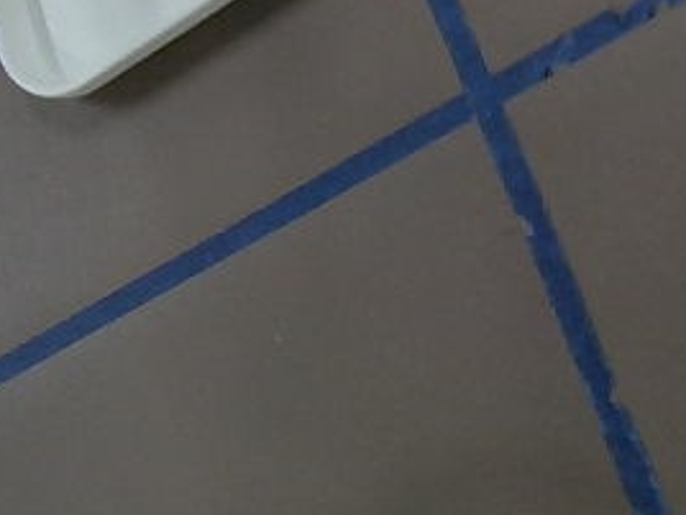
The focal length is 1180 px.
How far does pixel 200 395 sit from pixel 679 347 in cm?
16.9

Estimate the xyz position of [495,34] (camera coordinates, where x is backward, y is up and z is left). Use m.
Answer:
(-0.372, 0.070, -0.048)

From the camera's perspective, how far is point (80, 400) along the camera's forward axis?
44.2cm

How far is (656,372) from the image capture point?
0.332 m

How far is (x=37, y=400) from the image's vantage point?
453 mm

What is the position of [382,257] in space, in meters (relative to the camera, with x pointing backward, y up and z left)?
(-0.383, 0.000, -0.013)

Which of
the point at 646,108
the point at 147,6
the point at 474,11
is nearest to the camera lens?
the point at 646,108

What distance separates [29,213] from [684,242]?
253mm

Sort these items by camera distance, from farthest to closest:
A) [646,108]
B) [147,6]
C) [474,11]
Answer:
[147,6] > [474,11] > [646,108]

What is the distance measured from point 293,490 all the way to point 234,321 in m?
0.062

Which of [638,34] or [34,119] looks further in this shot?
[34,119]

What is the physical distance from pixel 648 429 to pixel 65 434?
0.219 metres

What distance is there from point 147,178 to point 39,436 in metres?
0.104

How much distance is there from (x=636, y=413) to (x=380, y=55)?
145mm

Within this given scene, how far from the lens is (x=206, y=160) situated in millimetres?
425

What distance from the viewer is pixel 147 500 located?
1.380 feet

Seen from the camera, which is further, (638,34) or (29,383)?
(29,383)

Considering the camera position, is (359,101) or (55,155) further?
(55,155)

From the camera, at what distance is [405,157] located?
38.4 centimetres

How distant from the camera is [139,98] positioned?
1.458ft

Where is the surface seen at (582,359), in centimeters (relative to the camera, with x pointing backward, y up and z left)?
(-34.4, -3.0, -7.1)

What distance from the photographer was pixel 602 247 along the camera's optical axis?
1.132 feet

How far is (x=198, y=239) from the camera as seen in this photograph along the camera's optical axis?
1.387ft
